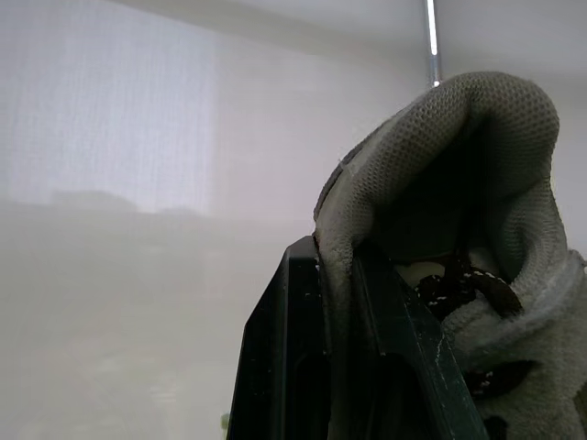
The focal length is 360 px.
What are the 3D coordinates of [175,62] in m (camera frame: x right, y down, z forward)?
(-0.214, -0.285, 0.645)

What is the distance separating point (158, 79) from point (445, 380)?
689 millimetres

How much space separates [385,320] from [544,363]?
3.5 cm

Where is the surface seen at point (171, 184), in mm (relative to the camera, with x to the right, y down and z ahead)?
(-212, -62, 620)

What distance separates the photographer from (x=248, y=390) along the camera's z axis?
2.28 inches

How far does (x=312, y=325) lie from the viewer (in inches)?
2.49

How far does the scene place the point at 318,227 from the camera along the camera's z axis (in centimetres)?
8.7

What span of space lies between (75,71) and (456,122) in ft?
2.25

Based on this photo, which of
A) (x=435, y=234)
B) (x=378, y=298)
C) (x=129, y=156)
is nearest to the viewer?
(x=378, y=298)

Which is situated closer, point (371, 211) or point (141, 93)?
point (371, 211)

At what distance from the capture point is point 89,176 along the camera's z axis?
22.79 inches

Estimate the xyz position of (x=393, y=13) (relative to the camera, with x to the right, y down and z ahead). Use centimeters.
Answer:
(22.6, -47.8, 82.1)

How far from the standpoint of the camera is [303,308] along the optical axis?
0.215ft

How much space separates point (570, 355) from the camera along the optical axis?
7.0 cm

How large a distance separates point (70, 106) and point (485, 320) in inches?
26.68

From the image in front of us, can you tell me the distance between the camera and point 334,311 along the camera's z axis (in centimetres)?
7.3

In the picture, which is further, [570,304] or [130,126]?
[130,126]

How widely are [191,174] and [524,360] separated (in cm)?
61.5

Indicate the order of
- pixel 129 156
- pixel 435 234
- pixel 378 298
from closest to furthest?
pixel 378 298
pixel 435 234
pixel 129 156

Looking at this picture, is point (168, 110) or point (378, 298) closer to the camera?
point (378, 298)

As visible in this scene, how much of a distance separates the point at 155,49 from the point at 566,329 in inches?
28.24

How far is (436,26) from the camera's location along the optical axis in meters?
0.85

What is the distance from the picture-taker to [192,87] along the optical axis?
650mm
